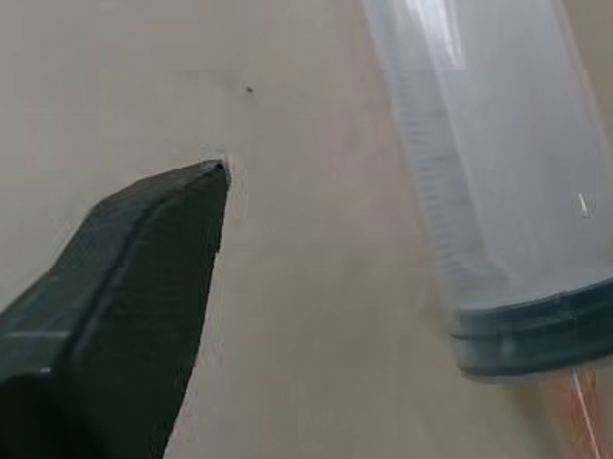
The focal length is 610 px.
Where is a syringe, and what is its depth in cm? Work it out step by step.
Location: (491, 112)
Edge pixels: (387, 83), (571, 32)
Apparent size = √((571 − 387)² + (83 − 32)²) = 191 px
Real size ≈ 4.3 cm
Depth = focal length × real size ÷ apparent size = 610 × 4.3 ÷ 191 = 13.7 cm
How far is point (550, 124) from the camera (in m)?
0.134
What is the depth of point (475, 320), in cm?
11.8
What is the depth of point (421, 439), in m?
0.116
